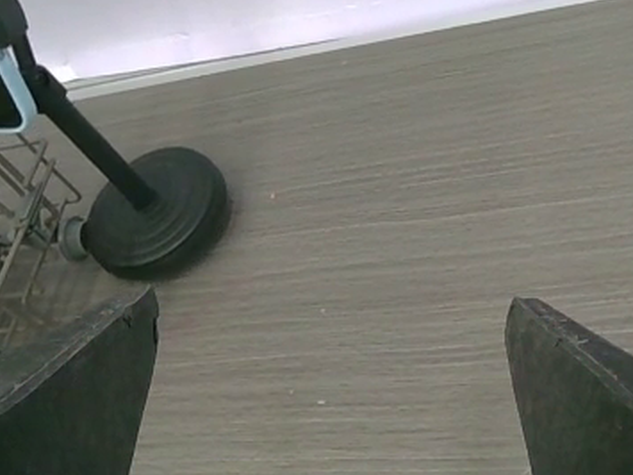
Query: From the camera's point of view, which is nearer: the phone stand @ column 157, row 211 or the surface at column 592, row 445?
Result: That's the surface at column 592, row 445.
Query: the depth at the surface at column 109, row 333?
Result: 12.3 centimetres or so.
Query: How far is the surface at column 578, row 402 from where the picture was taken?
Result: Roughly 10.6 centimetres from the viewpoint.
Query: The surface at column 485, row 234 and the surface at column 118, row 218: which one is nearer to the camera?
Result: The surface at column 485, row 234, I think.
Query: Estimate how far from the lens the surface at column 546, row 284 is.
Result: Close to 41.0 centimetres.
